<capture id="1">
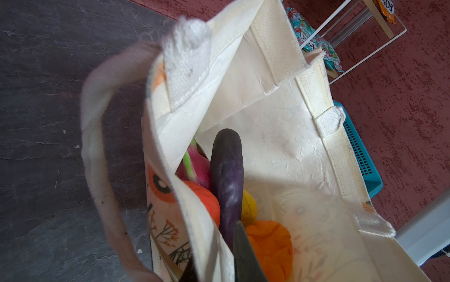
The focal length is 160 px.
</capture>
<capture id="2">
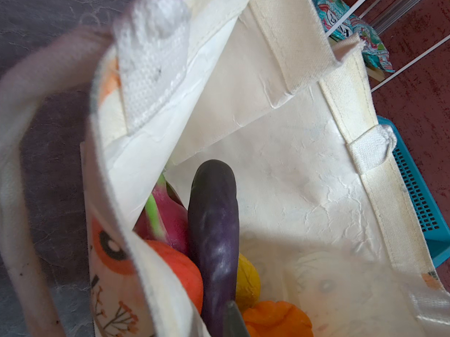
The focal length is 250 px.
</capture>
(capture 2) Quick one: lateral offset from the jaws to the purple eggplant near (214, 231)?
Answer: Right 0.8 cm
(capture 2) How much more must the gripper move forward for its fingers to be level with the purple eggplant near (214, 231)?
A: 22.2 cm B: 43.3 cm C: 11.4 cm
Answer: C
